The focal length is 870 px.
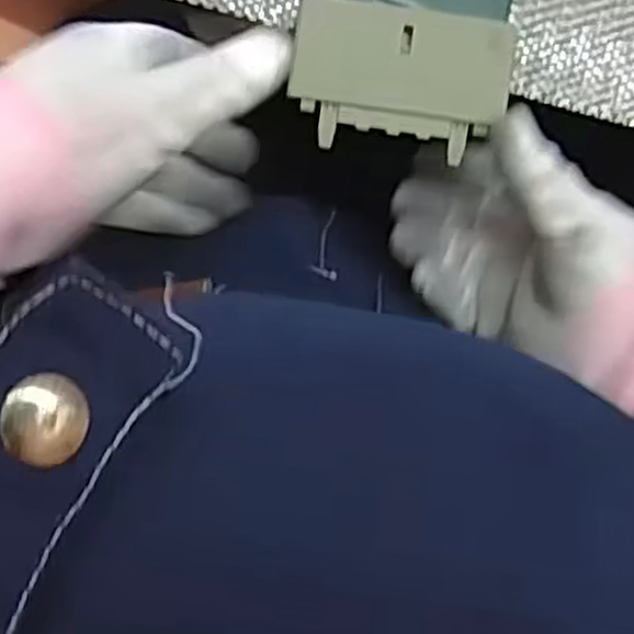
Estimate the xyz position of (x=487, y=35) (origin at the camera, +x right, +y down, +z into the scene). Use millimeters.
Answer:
(67, -111, 340)

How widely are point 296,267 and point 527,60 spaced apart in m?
0.124

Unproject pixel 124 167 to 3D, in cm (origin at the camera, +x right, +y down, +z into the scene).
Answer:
(-6.1, -4.8, 27.3)

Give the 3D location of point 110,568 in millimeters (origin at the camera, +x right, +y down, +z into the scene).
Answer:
(-37, 44, 155)

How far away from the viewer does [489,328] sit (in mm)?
394

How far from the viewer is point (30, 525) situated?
0.459 feet

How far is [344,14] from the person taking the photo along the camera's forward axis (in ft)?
1.106

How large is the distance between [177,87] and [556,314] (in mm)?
172

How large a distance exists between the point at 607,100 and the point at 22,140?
22.8 cm

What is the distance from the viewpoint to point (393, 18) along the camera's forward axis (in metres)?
0.337

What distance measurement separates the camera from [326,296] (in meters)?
0.357

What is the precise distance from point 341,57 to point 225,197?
7.4cm

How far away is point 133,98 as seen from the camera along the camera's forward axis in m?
0.271

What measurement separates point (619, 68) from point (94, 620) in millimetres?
296

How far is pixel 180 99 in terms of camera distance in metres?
0.277

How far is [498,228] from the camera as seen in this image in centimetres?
40.1

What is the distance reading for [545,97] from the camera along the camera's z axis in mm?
350
